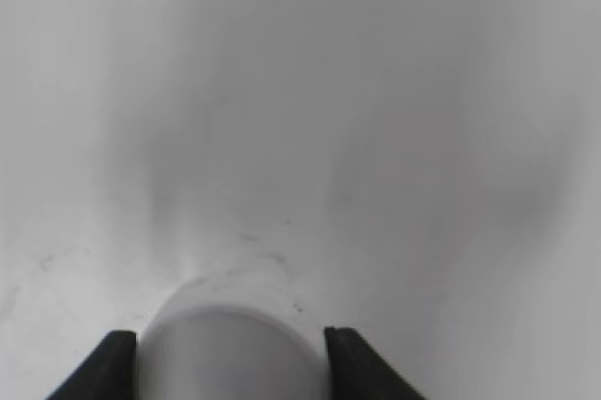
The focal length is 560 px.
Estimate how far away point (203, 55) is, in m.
0.133
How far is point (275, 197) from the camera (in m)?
0.144
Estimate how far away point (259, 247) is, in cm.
14.9
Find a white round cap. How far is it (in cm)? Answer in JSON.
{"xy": [233, 394], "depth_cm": 10.4}
